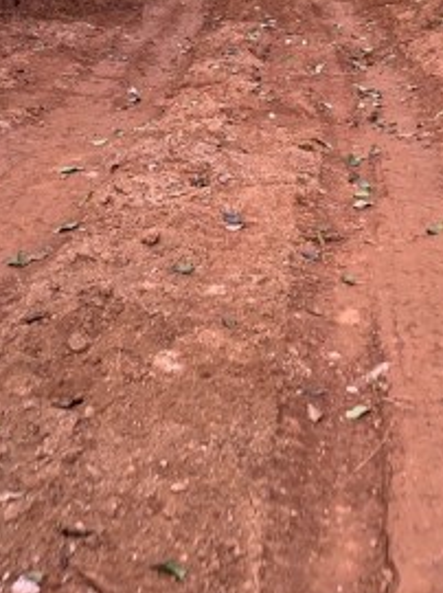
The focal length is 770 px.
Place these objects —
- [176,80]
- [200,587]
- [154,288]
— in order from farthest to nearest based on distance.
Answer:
[176,80], [154,288], [200,587]

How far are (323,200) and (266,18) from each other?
560 cm

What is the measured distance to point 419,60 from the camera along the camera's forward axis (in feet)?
23.2

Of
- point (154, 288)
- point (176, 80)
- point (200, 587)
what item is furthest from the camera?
point (176, 80)

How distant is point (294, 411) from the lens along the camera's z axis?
108 inches

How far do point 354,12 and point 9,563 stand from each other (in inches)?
347

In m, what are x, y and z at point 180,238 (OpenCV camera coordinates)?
(-0.20, -0.29, 3.77)

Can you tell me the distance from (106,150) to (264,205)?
1487mm

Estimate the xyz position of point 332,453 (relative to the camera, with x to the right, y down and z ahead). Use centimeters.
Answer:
(36, 50, 258)

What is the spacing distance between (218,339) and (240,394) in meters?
0.33

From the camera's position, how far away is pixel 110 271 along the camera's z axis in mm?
3521

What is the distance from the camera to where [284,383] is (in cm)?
285

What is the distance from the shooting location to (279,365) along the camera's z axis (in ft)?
9.59

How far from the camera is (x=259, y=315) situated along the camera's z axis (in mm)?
3196

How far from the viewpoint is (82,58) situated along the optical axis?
24.2 feet

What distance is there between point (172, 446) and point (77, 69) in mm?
5258

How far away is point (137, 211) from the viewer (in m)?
4.06

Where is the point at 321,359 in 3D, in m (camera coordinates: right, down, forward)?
(0.38, 0.23, 3.00)

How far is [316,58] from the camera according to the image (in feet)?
24.2

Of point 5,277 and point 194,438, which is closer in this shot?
point 194,438

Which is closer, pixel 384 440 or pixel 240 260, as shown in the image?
pixel 384 440

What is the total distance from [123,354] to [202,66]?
4.51 metres
